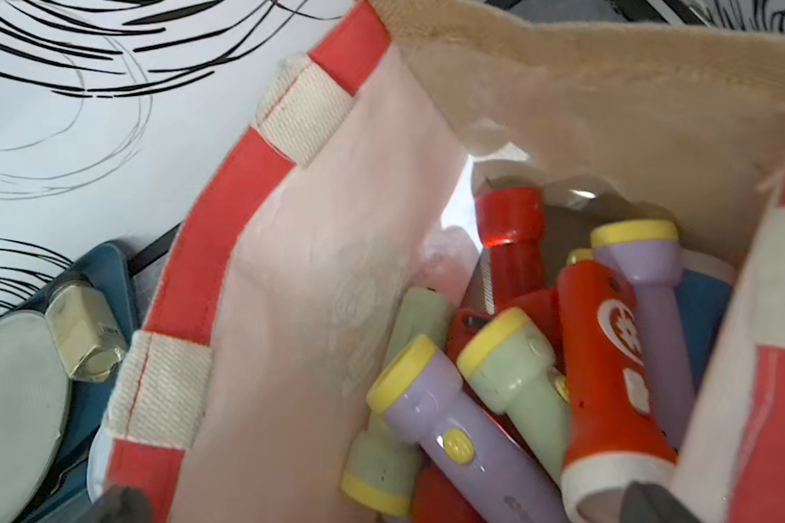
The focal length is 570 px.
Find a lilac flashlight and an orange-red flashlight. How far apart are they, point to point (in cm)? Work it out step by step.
Lilac flashlight: pixel (478, 460), depth: about 27.8 cm
Orange-red flashlight: pixel (612, 378), depth: about 24.9 cm
Gap in the image plane: about 7.1 cm
Depth gap = 27.8 - 24.9 = 2.9 cm
Straight-line distance = sqrt(gap in the image plane^2 + depth gap^2) = sqrt(7.1^2 + 2.9^2) = 7.7 cm
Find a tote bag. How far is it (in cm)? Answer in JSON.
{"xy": [294, 388], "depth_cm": 29.4}
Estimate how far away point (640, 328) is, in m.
0.307
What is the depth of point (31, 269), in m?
0.600
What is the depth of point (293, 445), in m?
0.295
